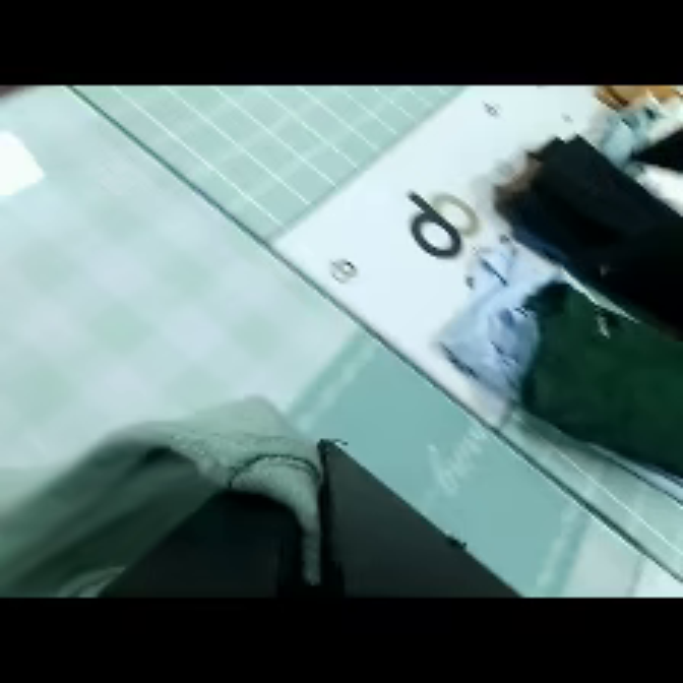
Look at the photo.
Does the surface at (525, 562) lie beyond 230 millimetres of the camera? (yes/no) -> Yes.
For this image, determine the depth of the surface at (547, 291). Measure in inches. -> Approximately 28.1 inches.
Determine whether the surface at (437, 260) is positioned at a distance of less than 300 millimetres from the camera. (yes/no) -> No.
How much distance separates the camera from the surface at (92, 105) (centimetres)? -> The depth is 63.6 centimetres.
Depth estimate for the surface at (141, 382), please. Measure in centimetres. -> Estimated at 50.7 centimetres.
